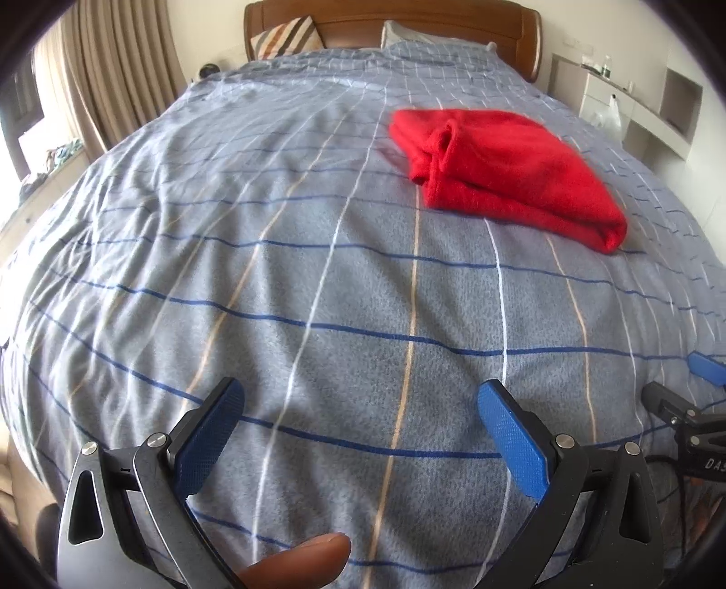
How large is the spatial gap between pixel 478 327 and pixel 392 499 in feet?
0.286

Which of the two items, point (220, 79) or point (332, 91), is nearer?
point (332, 91)

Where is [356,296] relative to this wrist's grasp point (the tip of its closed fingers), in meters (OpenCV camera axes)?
(-0.001, -0.037, 0.011)

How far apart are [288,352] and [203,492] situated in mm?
81

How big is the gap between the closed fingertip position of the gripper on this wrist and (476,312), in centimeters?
6.6

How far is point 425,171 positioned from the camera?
19.5 cm

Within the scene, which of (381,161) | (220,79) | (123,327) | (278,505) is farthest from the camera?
(220,79)

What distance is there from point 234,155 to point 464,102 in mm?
429

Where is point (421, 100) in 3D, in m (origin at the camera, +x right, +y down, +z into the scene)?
(0.109, -0.355, 0.398)

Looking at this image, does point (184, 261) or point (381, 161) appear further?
point (381, 161)

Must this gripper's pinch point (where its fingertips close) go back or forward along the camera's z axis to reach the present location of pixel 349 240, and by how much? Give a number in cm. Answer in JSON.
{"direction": "forward", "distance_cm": 3.7}

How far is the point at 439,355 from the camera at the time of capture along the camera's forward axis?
0.120 meters

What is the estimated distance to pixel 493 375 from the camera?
0.370 ft

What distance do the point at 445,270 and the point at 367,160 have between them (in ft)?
0.482

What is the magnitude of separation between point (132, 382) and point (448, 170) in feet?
0.801

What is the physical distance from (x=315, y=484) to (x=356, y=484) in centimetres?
1.7

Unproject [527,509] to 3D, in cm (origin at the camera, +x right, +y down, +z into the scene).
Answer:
(6.9, 8.6, 7.6)

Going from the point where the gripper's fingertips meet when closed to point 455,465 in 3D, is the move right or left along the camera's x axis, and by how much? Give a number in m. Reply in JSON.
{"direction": "right", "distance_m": 0.038}

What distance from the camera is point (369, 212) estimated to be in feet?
0.602

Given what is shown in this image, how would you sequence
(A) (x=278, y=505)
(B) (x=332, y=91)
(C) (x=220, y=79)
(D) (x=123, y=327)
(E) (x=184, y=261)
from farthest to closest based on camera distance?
(C) (x=220, y=79) > (B) (x=332, y=91) > (E) (x=184, y=261) > (D) (x=123, y=327) > (A) (x=278, y=505)

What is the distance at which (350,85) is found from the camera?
522 mm

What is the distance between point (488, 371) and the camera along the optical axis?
0.114 meters

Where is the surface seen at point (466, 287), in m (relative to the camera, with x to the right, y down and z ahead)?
(0.057, -0.007, 0.142)

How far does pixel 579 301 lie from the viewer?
0.428 feet

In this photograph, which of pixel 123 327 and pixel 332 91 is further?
pixel 332 91

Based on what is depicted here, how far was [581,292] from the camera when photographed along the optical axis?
0.441ft

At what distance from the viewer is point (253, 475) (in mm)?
95
